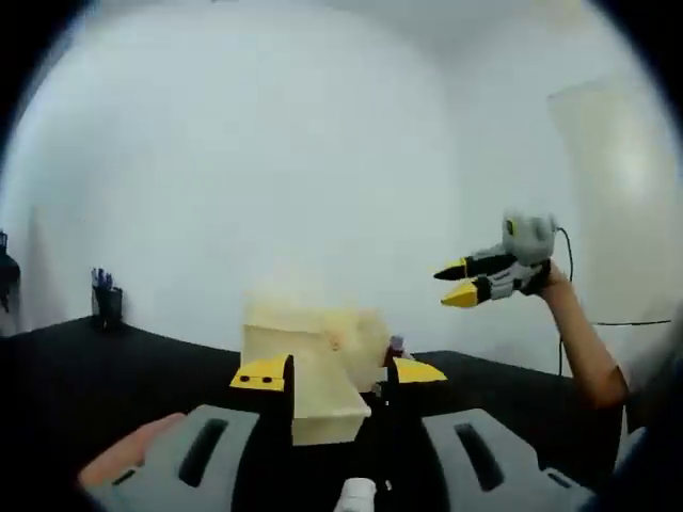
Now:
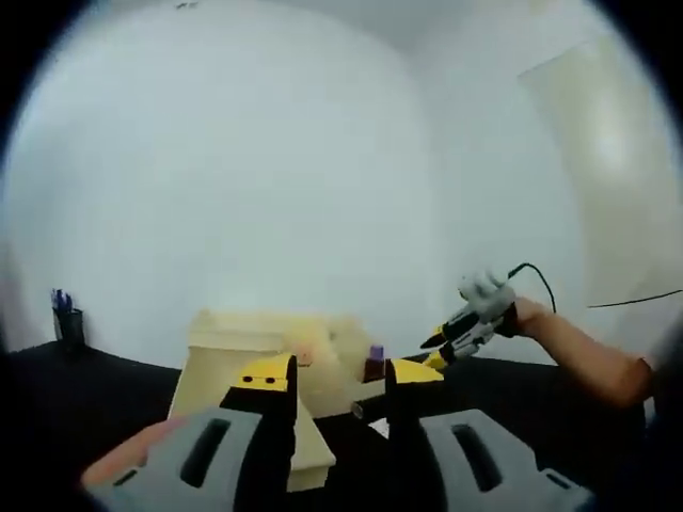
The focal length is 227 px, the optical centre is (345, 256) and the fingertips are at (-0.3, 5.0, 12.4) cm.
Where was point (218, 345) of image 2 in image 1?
[270, 325]
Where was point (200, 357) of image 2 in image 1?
[254, 336]
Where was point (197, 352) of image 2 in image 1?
[252, 331]
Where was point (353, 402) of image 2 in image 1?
[375, 383]
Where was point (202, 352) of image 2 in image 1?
[255, 331]
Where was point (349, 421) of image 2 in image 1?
[370, 399]
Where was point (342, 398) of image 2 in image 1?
[364, 379]
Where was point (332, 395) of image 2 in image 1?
[356, 375]
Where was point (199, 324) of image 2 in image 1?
[252, 305]
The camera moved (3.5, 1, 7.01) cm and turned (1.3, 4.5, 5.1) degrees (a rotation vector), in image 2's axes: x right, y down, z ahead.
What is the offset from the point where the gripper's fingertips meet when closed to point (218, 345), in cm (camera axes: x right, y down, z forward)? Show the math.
Match in image 1: (270, 325)
Lens distortion: too large to triangulate
Depth ≈ 24.3 cm
Right of the camera ≈ -16.4 cm
Down from the camera ≈ 11.4 cm
Offset = (right, down, depth) - fingertips = (-16.4, 11.4, 24.3) - (-0.3, 5.0, 12.4) = (-16.1, 6.4, 11.9) cm
Between the fingers? no
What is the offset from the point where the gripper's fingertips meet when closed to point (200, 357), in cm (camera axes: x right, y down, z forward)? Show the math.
Match in image 1: (254, 336)
Lens distortion: too large to triangulate
Depth ≈ 22.9 cm
Right of the camera ≈ -18.9 cm
Down from the camera ≈ 13.2 cm
Offset = (right, down, depth) - fingertips = (-18.9, 13.2, 22.9) - (-0.3, 5.0, 12.4) = (-18.6, 8.2, 10.5) cm
Between the fingers? no
